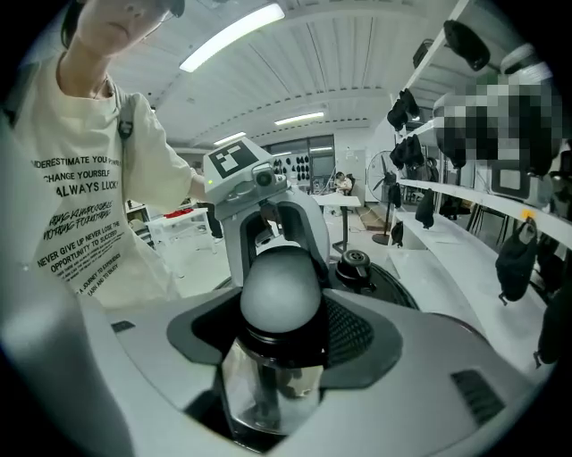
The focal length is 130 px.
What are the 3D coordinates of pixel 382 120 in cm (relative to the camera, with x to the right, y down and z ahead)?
(292.5, -312.6, 284.5)

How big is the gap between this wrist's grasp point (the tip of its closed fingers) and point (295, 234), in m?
0.094

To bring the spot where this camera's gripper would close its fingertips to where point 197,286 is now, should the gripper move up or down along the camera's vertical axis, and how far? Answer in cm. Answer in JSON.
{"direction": "down", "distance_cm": 71.6}

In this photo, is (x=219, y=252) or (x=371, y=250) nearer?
(x=371, y=250)

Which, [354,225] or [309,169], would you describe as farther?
[309,169]

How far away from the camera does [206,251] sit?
232.8cm

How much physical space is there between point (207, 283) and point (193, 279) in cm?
26.9

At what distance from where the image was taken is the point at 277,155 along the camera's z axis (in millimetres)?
4939

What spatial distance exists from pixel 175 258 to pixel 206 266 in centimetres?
90.4

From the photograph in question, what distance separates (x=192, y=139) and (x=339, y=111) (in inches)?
186.38

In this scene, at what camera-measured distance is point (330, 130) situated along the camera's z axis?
3.807 m

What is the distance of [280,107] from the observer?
255.7 centimetres

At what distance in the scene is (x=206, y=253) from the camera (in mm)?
2219

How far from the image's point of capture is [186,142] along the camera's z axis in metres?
3.714

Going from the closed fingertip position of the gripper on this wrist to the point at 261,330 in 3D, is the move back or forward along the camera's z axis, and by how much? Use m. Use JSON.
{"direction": "back", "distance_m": 0.042}

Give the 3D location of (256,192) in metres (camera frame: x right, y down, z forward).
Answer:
(-0.033, -0.041, 0.161)

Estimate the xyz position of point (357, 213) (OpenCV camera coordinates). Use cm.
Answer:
(203.7, -33.1, 349.4)

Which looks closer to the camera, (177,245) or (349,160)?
(177,245)

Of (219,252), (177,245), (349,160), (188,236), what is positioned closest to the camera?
(219,252)

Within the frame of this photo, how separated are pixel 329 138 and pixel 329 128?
34.2 cm

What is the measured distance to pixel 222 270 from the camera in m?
1.749

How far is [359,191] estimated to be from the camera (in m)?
3.721

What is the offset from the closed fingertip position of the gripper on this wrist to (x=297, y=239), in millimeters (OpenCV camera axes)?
(26, -33, 84)

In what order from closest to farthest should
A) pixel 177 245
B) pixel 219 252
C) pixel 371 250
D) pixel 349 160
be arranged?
pixel 371 250 < pixel 219 252 < pixel 177 245 < pixel 349 160

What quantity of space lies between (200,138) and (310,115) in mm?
3565

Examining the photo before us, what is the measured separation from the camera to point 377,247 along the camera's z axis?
72.09 inches

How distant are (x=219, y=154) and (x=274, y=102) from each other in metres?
3.532
